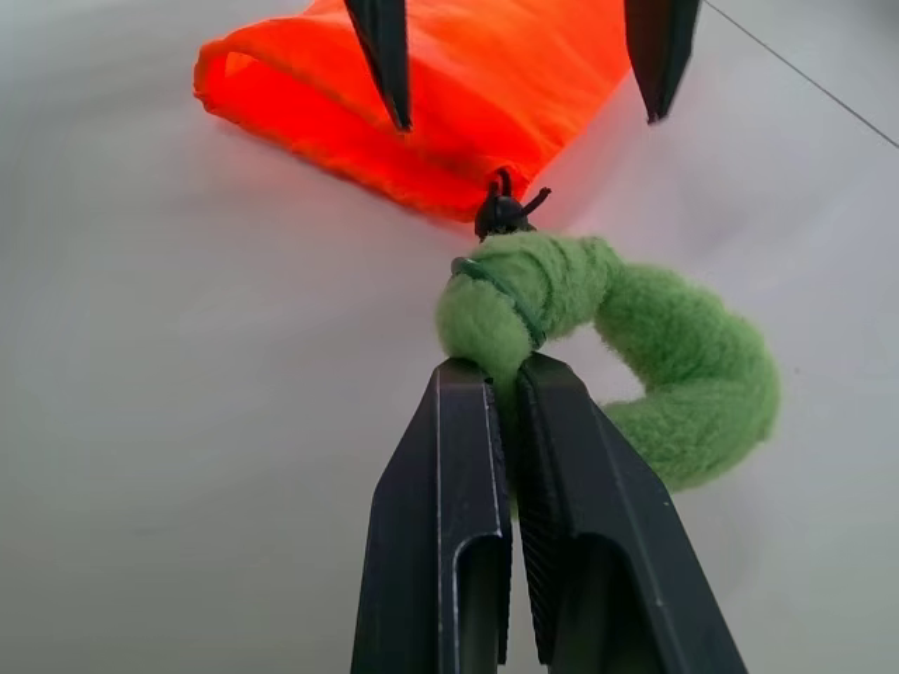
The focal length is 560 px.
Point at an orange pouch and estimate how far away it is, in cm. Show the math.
Location: (510, 76)
Edges: (207, 110), (597, 110)
Span in the image = 597 − 207 = 390 px
Actual span ≈ 16.3 cm
Depth = focal length × actual span / span in the image = 560 × 16.3 / 390 = 23.4 cm
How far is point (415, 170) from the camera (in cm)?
21.0
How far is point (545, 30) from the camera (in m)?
0.247
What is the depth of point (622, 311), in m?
0.104
